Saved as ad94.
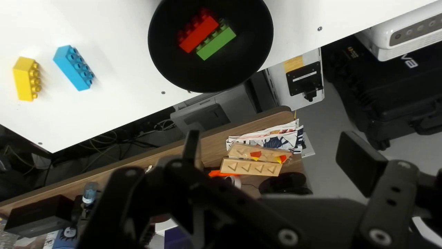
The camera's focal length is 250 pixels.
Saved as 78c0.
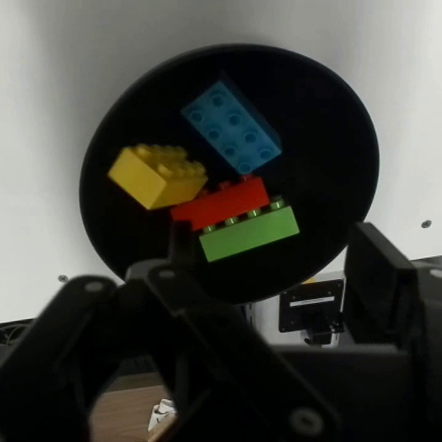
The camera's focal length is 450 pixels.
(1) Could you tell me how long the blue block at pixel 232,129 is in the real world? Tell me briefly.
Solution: Somewhere around 2.3 inches.
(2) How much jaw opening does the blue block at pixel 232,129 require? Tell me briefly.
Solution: Probably around 1.3 inches.
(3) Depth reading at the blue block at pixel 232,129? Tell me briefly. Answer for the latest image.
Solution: 10.3 inches.
